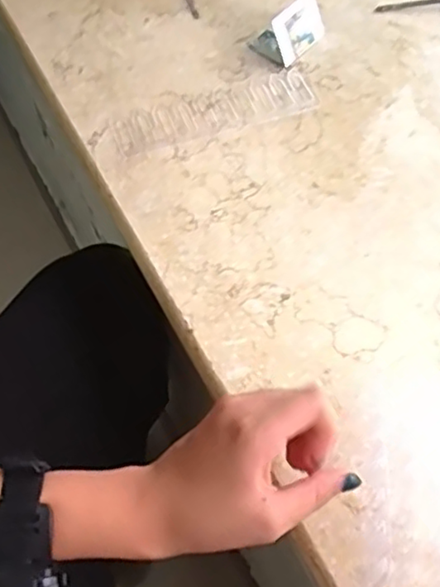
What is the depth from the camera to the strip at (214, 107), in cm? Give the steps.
Edges: (111, 139), (310, 86)
True size across the line of sight ≈ 17.6 cm
Size in the image = √((310 - 111)² + (139 - 86)²) = 206 px
Focal length ≈ 640 px
Distance from the camera = focal length · true size / size in the image = 640 · 17.6 / 206 = 54.7 cm
